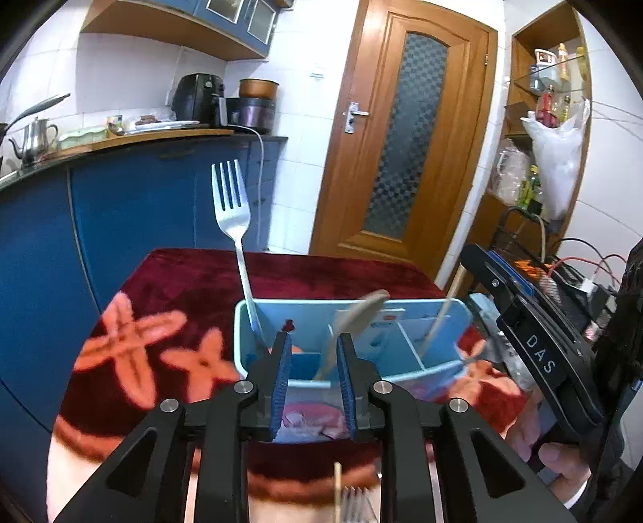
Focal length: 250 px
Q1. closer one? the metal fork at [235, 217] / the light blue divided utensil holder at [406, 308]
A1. The metal fork sits closer.

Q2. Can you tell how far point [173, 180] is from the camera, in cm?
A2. I'd say 64.0 cm.

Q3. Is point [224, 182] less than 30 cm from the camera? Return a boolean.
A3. True

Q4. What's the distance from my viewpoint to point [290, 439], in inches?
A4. 6.7 in, roughly.

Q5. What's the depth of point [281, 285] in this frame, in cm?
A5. Approximately 37.3 cm.

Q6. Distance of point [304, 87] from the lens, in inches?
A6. Point [304, 87] sits about 44.8 in away.

